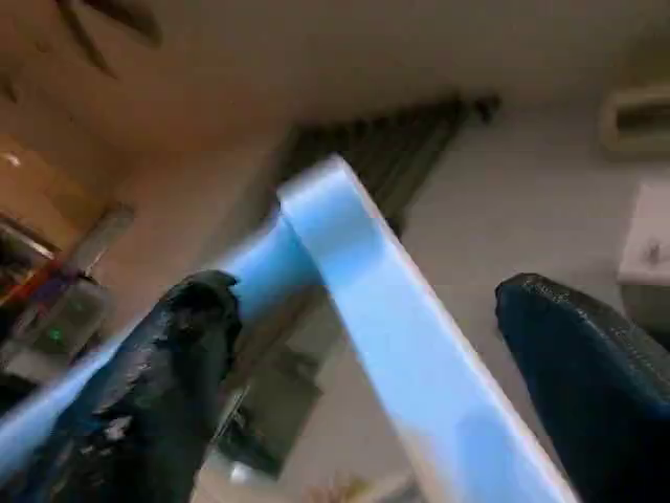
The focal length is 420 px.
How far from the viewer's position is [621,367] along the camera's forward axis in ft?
0.199

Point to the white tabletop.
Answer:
(357, 261)
